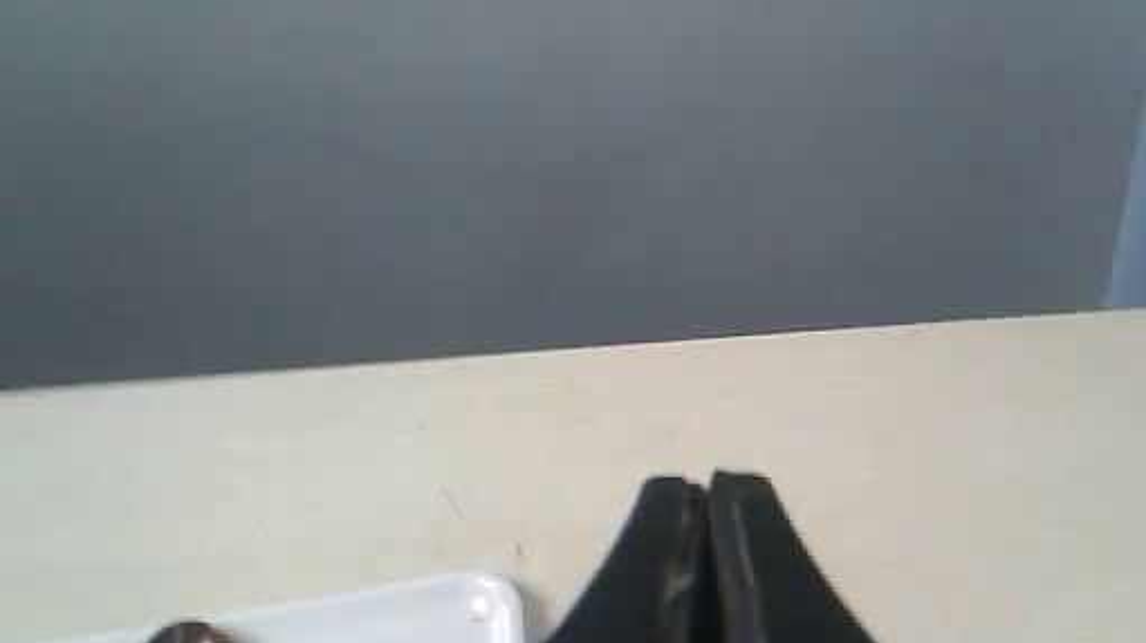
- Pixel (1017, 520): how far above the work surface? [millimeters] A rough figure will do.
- Approximately 0 millimeters
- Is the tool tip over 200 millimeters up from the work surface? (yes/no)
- Yes
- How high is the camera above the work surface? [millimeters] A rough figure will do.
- Approximately 403 millimeters
